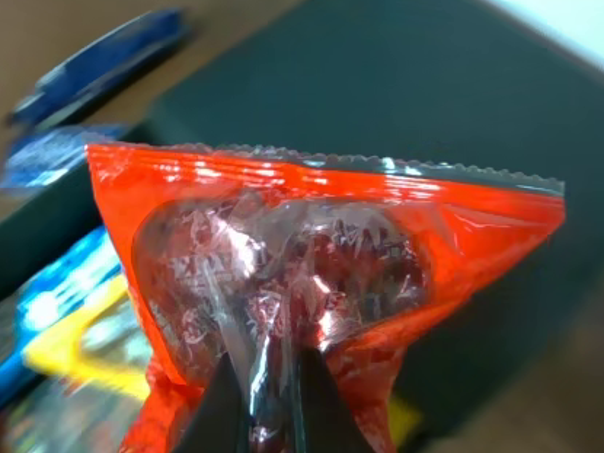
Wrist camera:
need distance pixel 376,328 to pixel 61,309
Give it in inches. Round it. 8
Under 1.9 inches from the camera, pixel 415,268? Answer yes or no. no
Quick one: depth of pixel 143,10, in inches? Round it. 14
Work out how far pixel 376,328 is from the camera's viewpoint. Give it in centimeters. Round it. 9
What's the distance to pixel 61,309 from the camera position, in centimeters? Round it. 23
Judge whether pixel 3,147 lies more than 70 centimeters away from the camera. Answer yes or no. no
